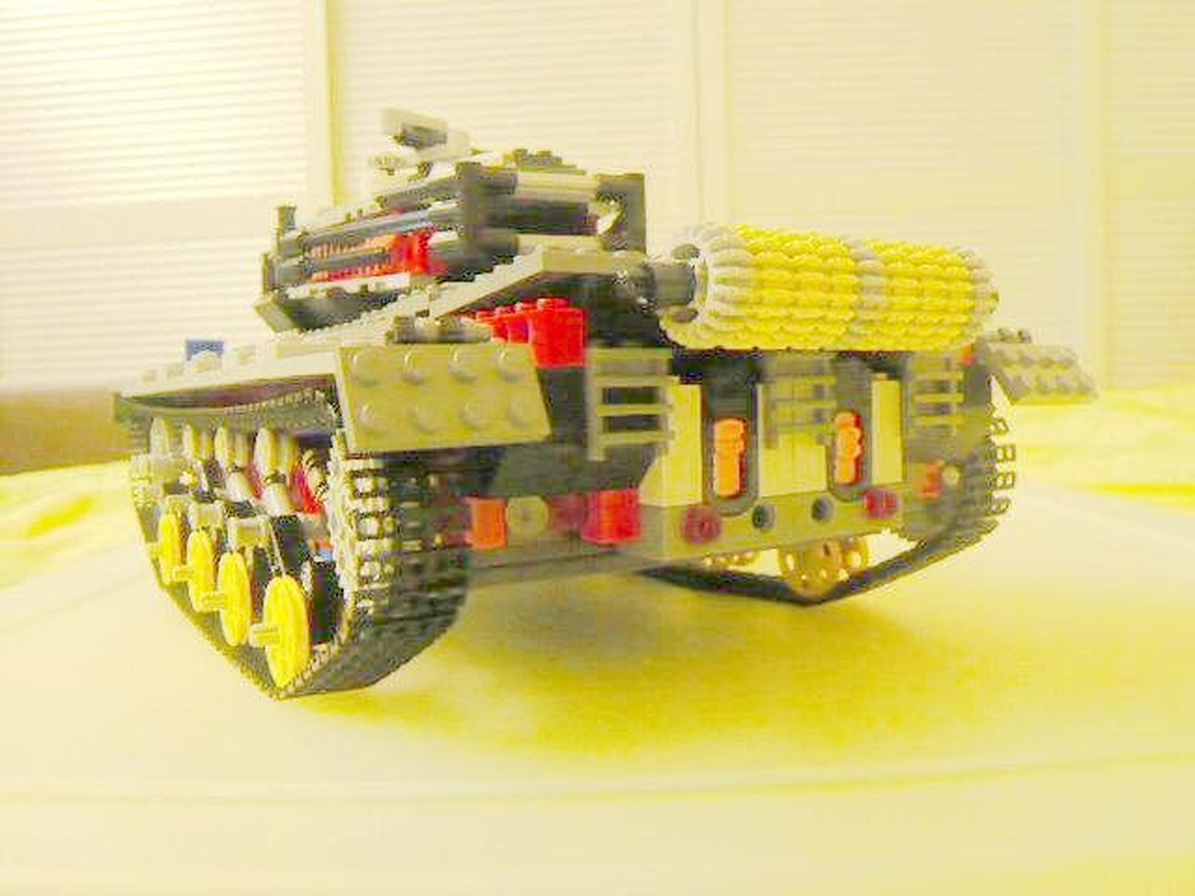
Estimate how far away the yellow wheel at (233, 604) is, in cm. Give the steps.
Edge pixels: (230, 551), (238, 646)
Physical size ≈ 2.5 cm
Size in the image = √((238 − 230)² + (646 − 551)²) = 95 px
Focal length ≈ 970 px
Distance = focal length × physical size ÷ size in the image = 970 × 2.5 ÷ 95 = 25.5 cm
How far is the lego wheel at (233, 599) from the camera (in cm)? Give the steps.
Edge pixels: (232, 551), (237, 646)
Physical size ≈ 2.5 cm
Size in the image = √((237 − 232)² + (646 − 551)²) = 95 px
Distance = focal length × physical size ÷ size in the image = 970 × 2.5 ÷ 95 = 25.5 cm
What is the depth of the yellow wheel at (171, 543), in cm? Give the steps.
Edge pixels: (170, 511), (167, 585)
Physical size ≈ 2.6 cm
Size in the image = √((170 − 167)² + (585 − 511)²) = 74 px
Distance = focal length × physical size ÷ size in the image = 970 × 2.6 ÷ 74 = 34.1 cm
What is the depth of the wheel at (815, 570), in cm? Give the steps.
Edge pixels: (779, 565), (843, 565)
Physical size ≈ 2.0 cm
Size in the image = 843 − 779 = 64 px
Distance = focal length × physical size ÷ size in the image = 970 × 2.0 ÷ 64 = 30.3 cm
